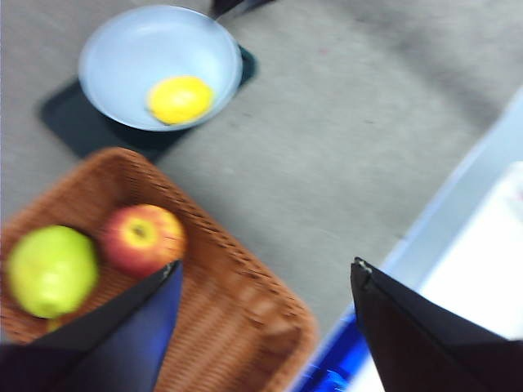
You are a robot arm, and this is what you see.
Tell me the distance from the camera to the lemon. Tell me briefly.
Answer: Approximately 44.3 cm.
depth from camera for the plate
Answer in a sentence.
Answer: It's 53.1 cm away.
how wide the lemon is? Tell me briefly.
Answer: Around 5.6 cm across.
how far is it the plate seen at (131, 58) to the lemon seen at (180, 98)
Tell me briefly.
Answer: About 14.9 cm apart.
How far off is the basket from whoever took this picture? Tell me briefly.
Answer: Somewhere near 38.8 cm.
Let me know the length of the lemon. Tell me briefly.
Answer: 8.1 cm end to end.
